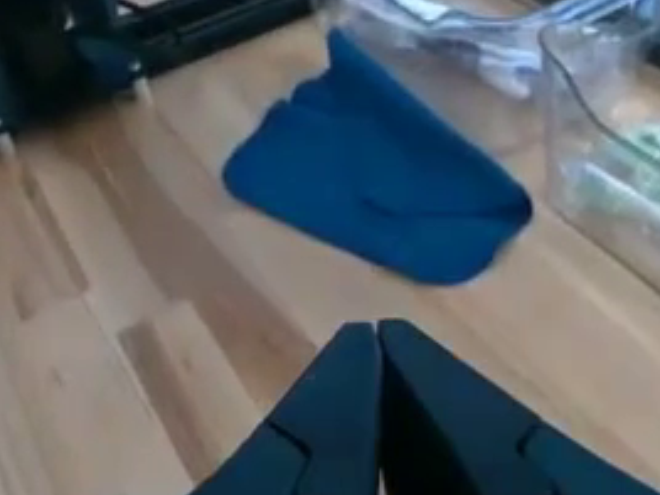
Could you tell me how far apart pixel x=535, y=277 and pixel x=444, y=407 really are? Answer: 37.4 cm.
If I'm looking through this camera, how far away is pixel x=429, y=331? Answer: 41.9 cm.
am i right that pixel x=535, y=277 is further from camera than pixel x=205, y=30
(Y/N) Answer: N.
